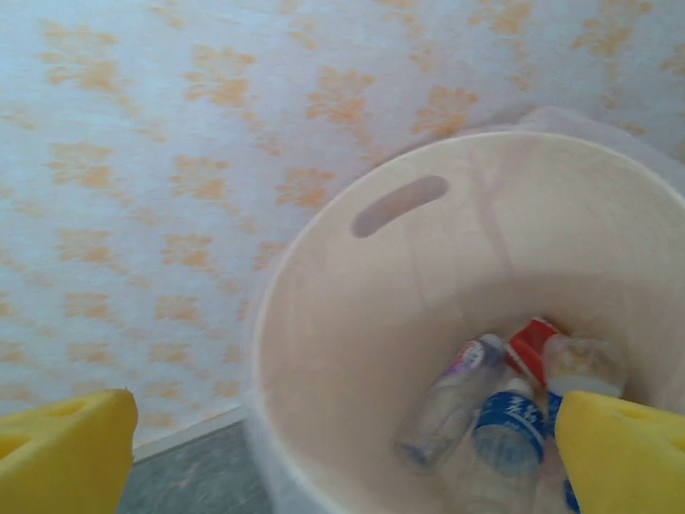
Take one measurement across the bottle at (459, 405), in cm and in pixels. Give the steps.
Real size ≈ 5.5 cm
Opposite edges: (433, 384), (474, 417)
Apparent size = √((474 − 433)² + (417 − 384)²) = 53 px
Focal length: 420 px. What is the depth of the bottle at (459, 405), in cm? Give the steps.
Depth = focal length × real size ÷ apparent size = 420 × 5.5 ÷ 53 = 43.6 cm
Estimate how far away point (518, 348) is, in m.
0.434
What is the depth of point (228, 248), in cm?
43.7
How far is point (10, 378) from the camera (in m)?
0.534
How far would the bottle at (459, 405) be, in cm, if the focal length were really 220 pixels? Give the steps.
Depth = focal length × real size ÷ apparent size = 220 × 5.5 ÷ 53 = 22.8 cm
